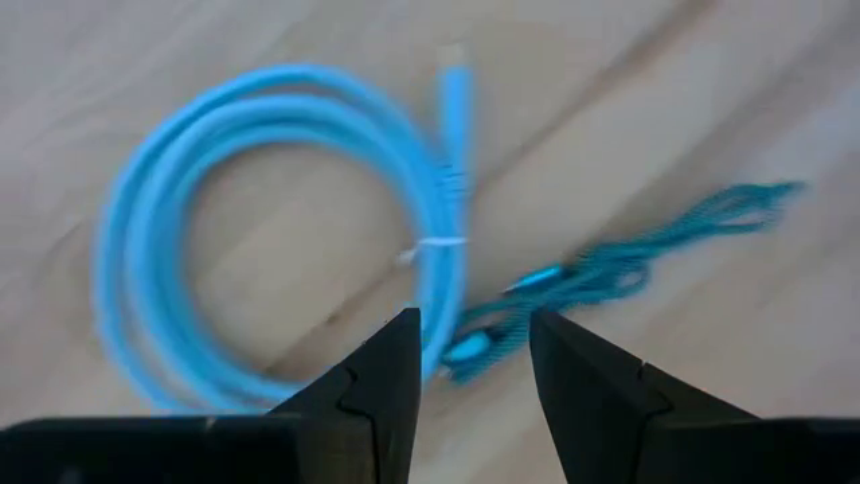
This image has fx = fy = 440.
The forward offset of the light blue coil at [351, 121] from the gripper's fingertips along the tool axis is 7 cm.
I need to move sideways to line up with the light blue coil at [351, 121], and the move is 4 cm to the left.
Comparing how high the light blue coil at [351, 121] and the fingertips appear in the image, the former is higher.
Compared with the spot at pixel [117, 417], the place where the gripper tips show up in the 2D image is higher.
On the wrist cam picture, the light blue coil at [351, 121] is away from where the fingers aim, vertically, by 4 cm up.
